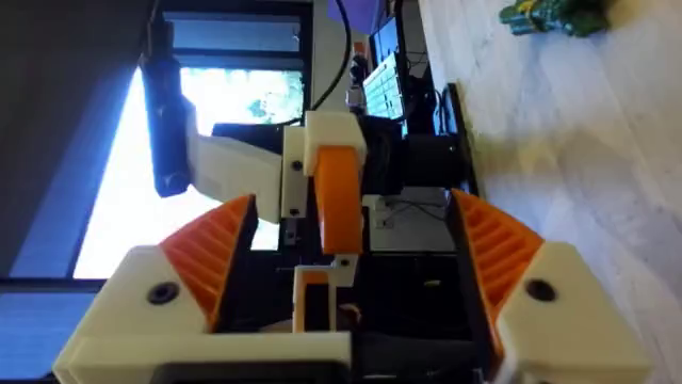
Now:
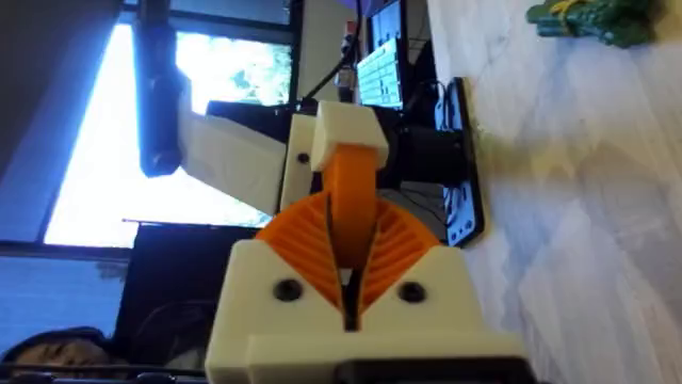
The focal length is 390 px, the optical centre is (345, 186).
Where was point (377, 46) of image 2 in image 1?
[380, 62]
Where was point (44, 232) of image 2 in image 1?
[73, 266]
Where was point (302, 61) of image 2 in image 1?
[312, 85]
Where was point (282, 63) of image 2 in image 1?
[296, 89]
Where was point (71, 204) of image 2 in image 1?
[103, 238]
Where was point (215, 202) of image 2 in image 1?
hidden
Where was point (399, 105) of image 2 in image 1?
[400, 115]
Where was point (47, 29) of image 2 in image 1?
[75, 75]
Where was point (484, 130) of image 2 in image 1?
[477, 131]
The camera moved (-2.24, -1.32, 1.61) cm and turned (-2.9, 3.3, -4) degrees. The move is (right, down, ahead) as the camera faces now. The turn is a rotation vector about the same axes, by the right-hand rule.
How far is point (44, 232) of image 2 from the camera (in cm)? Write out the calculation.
Match in image 1: (73, 266)
Lens distortion: small
Corrected for the turn = (73, 266) rotated by (2.9, -3.3, 4) degrees = (36, 228)
Disparity in x = 36 - 44 = -8 px, too small to triangulate
Estimated depth ~ 196.0 cm
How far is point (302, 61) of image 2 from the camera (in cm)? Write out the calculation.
Match in image 1: (312, 85)
Lens distortion: small
Corrected for the turn = (312, 85) rotated by (2.9, -3.3, 4) degrees = (297, 60)
Disparity in x = 297 - 302 = -5 px, too small to triangulate
Estimated depth ~ 271.8 cm
